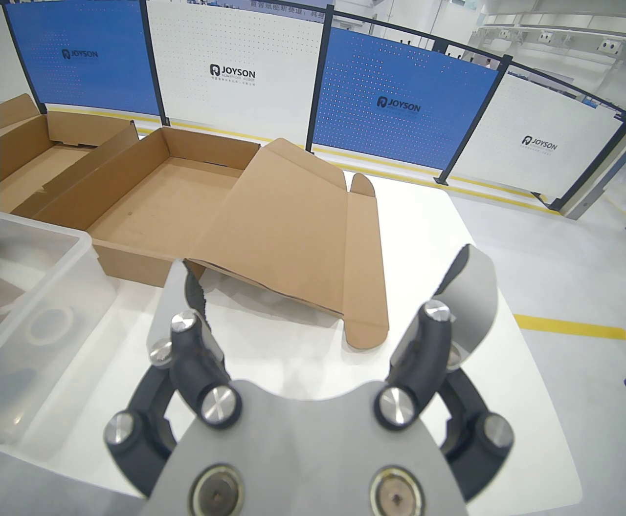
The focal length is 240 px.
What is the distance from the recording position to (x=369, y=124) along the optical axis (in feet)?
7.29

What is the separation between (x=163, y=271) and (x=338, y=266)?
0.754ft

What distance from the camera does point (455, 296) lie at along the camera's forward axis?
8.2cm

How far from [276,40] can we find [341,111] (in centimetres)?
78.0

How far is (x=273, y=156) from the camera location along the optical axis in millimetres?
460

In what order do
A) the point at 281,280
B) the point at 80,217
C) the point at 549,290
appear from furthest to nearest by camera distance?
the point at 549,290 > the point at 80,217 > the point at 281,280

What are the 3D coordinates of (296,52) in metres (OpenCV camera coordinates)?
(-0.123, -1.616, 1.871)

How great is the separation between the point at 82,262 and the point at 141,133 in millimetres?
2772

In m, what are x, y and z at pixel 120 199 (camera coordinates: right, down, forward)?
(-0.334, -0.083, 0.394)

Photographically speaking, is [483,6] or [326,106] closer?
[326,106]

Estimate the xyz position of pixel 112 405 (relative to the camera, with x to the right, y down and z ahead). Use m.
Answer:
(-0.191, 0.152, 0.207)

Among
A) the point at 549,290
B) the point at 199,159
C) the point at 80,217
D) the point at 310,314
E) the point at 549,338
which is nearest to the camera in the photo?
the point at 310,314

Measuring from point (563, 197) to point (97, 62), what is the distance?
16.540ft

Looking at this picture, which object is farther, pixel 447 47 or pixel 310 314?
pixel 447 47

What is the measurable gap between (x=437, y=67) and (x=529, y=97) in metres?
0.88

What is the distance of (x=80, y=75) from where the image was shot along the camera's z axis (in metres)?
2.05

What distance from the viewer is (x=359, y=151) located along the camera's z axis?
2.42m

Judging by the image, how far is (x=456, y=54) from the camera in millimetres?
1831

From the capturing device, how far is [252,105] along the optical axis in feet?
7.22

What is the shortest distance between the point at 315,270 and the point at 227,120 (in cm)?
254.1

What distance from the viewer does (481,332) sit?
3.05 inches

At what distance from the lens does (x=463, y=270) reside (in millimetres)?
86

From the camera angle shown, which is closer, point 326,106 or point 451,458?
point 451,458
